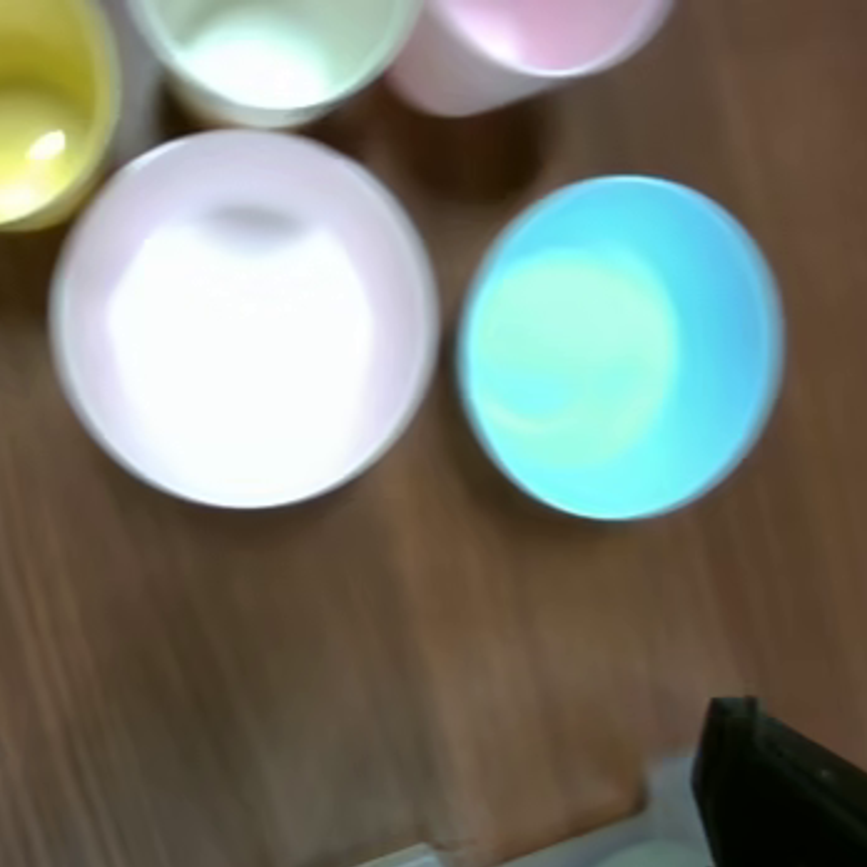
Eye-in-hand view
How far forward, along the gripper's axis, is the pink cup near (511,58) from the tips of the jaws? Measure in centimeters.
Close to 18.5 centimeters.
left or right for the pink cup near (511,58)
Right, as far as I can tell.
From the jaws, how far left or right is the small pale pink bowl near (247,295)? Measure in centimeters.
It comes to 3.6 centimeters to the left.
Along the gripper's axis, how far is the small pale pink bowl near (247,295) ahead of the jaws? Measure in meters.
That'd be 0.225 meters.
